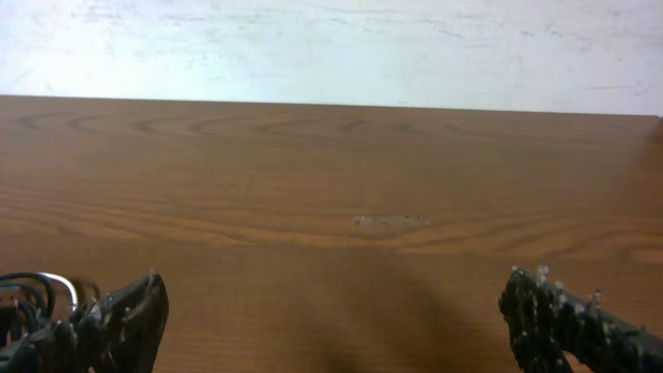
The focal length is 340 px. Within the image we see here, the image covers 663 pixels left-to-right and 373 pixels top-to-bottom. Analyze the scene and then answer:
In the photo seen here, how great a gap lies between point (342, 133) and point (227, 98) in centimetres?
23.9

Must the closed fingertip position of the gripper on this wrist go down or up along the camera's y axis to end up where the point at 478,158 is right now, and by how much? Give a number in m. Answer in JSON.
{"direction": "up", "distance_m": 0.073}

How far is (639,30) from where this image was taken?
20.86 inches

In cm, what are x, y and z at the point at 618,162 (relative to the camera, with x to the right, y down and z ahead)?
(41.4, -3.3, 47.4)

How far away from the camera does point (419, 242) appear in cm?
33.9

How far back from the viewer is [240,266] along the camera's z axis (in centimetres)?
31.2

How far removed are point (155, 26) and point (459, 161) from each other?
20.67 inches

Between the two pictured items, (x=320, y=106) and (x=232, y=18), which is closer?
(x=232, y=18)

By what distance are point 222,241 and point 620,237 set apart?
0.412 meters

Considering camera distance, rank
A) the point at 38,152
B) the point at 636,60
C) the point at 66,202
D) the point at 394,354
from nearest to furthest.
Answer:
the point at 394,354 < the point at 66,202 < the point at 38,152 < the point at 636,60

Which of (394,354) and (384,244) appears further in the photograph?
(384,244)

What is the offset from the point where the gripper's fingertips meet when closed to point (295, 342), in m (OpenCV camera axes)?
(-0.025, 0.084, 0.158)

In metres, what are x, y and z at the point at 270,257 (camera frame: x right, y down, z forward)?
(-0.055, 0.069, 0.321)

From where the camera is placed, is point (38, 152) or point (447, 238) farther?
point (38, 152)

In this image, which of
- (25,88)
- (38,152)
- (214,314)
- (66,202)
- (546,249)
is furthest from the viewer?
(25,88)

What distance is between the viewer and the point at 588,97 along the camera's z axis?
595 millimetres

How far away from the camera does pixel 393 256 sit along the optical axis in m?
0.324

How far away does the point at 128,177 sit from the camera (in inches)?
16.78

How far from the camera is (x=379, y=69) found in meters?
0.582

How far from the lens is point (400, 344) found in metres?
0.253

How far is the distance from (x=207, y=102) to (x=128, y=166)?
22.5 centimetres

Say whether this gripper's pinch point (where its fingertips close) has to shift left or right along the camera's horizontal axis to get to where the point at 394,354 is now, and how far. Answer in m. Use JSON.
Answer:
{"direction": "right", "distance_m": 0.049}

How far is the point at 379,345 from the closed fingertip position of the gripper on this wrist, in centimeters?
18.4

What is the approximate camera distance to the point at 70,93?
62.3 centimetres

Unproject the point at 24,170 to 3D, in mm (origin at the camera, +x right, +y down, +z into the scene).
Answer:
(-399, -19, 436)

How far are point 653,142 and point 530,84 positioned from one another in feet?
0.653

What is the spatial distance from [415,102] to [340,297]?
0.436 m
